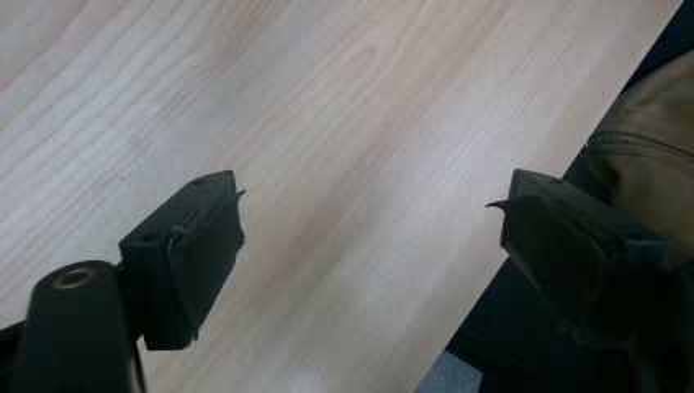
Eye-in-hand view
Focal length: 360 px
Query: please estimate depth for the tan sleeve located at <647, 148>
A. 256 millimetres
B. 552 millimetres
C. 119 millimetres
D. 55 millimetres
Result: A
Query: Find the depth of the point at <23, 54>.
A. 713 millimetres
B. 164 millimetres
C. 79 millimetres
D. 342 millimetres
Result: B
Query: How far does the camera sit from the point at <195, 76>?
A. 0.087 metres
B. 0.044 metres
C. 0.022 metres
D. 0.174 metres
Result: D
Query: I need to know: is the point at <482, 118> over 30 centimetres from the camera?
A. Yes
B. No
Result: B
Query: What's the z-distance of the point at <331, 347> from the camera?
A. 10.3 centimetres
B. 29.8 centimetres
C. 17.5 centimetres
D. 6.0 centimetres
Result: C
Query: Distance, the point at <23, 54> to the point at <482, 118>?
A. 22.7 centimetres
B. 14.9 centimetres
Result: A
